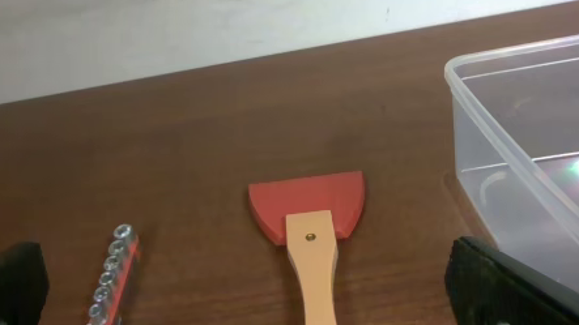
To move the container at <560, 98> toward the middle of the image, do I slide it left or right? left
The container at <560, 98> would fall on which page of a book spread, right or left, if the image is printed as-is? right
